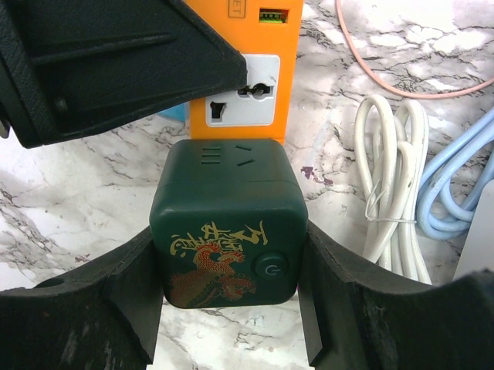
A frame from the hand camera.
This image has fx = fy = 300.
A tray lid slides in from the camera's right side. Which is hidden last: the white power strip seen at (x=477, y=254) or the dark green cube plug? the dark green cube plug
Would the white power strip have to shift right in the image to move horizontally toward the dark green cube plug? no
In a nearest-first ordering of the white power strip and the dark green cube plug by distance from the camera, would placing the dark green cube plug second be correct or wrong? wrong
